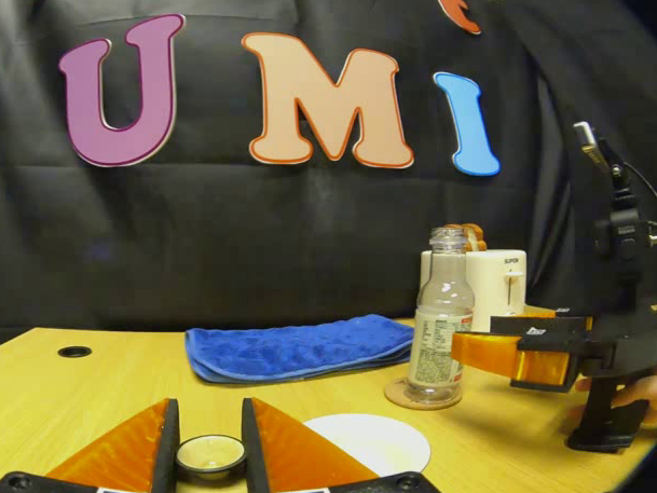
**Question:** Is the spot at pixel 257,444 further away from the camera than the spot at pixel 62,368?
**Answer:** no

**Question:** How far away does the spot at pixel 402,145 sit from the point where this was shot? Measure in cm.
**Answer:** Looks like 66.4cm.

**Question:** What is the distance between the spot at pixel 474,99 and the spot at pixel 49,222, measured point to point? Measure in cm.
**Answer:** roughly 98.2cm

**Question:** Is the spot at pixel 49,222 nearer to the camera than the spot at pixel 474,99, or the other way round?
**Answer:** Looks like the spot at pixel 49,222.

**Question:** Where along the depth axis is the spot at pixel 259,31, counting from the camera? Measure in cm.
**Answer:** Around 57.2cm.

